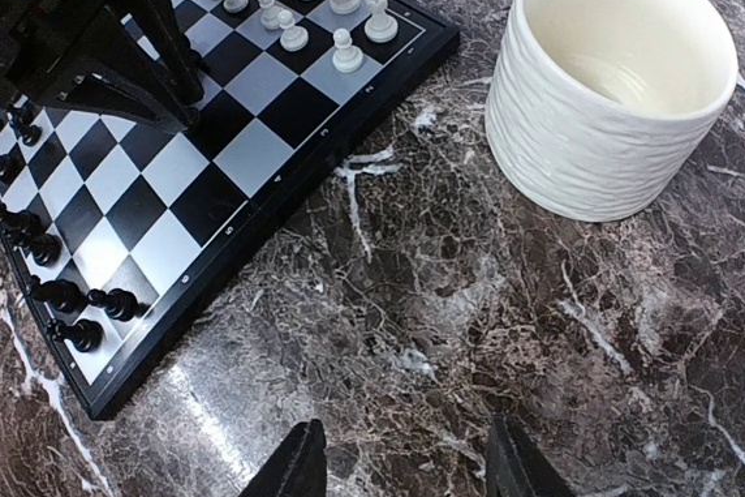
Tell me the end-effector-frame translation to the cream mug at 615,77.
10.1 centimetres to the right, 6.4 centimetres up and 14.2 centimetres forward
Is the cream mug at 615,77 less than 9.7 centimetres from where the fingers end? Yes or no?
no
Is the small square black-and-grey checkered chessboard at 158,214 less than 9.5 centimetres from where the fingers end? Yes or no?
no
